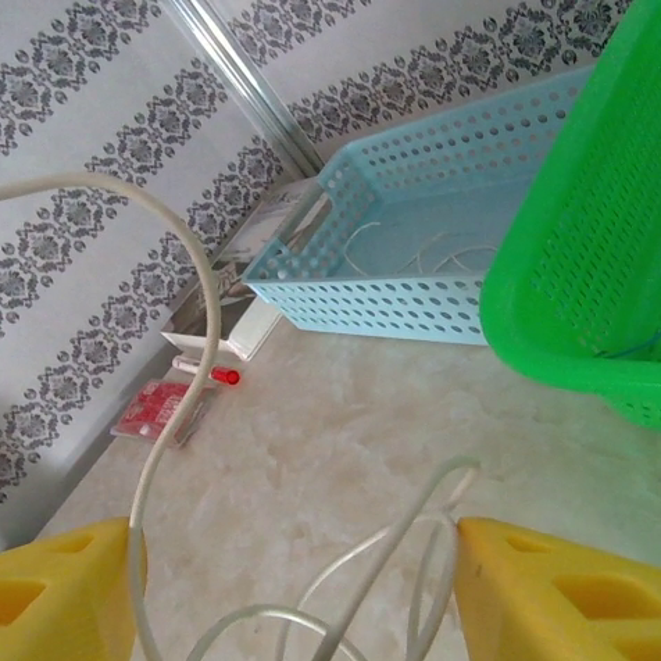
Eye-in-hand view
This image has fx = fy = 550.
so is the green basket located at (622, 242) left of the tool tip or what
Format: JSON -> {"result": false}
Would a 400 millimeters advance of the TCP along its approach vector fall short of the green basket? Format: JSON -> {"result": false}
